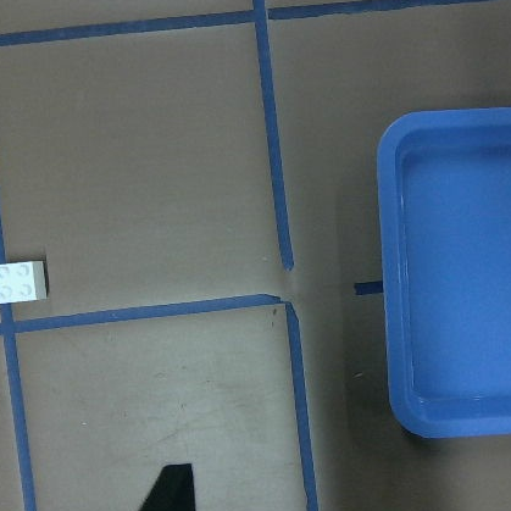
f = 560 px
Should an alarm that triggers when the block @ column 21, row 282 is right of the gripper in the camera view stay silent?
yes
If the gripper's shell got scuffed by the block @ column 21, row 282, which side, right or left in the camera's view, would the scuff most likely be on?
left
